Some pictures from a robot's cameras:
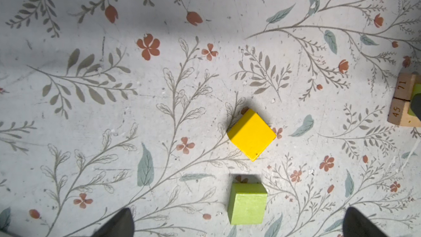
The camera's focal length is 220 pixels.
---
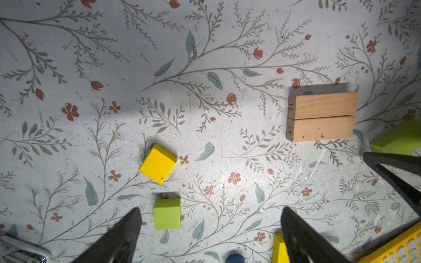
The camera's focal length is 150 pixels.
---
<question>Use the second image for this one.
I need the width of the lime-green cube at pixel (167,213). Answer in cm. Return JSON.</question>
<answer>{"value_cm": 3.2}</answer>
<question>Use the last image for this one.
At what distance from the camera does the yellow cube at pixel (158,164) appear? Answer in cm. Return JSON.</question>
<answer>{"value_cm": 16.3}</answer>
